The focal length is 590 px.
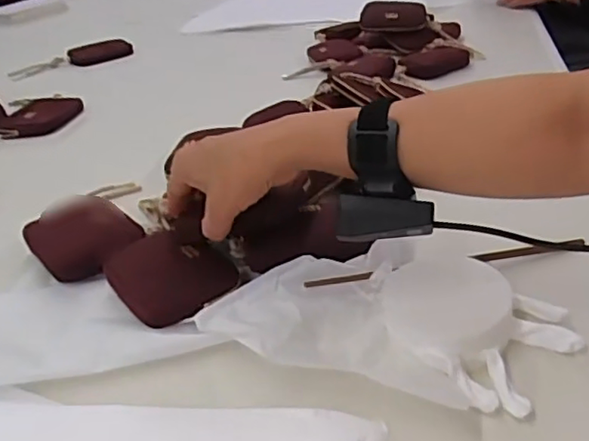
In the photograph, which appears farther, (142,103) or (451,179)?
(142,103)

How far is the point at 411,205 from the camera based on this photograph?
408 millimetres

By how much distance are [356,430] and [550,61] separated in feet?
3.48

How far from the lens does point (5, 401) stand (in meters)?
0.45

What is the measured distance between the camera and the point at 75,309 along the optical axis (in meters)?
0.53

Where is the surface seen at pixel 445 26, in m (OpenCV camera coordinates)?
(0.286, -0.366, 1.058)

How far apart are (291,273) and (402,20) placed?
659mm

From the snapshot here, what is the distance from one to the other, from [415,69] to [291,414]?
65.7 centimetres

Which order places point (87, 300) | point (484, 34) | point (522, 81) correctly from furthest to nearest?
point (484, 34) > point (87, 300) > point (522, 81)

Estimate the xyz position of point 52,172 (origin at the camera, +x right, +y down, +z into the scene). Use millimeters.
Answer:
(-448, -98, 1226)

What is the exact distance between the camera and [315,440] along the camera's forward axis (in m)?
0.37

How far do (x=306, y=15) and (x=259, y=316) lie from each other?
1336mm

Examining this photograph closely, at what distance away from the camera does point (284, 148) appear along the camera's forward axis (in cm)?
42.2

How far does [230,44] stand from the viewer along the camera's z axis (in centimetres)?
129.3

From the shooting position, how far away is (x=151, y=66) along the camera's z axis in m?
1.28

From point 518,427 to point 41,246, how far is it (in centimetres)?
44.7

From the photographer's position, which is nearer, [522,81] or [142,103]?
[522,81]

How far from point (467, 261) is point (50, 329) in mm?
324

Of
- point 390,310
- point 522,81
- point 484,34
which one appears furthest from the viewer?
point 484,34

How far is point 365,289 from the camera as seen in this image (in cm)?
48.6

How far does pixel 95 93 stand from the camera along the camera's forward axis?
125.8 centimetres

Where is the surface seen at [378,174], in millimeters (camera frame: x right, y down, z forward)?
(61, -33, 413)

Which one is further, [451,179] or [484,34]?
[484,34]
